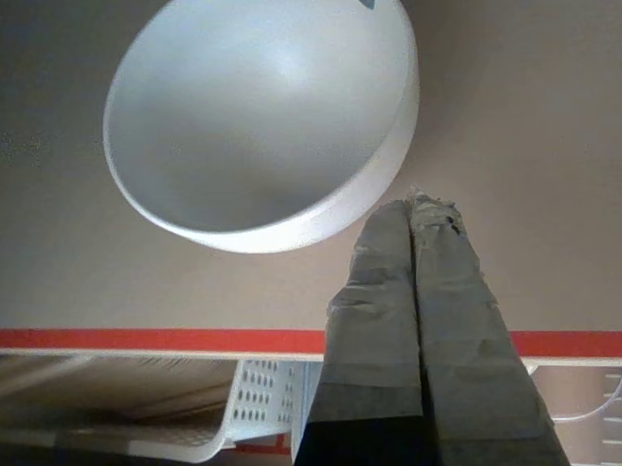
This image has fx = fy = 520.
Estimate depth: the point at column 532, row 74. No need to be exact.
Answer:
About 221 mm.
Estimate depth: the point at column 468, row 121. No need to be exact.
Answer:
About 223 mm.
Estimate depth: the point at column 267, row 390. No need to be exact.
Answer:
About 519 mm.
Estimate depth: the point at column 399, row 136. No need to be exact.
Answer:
About 173 mm.
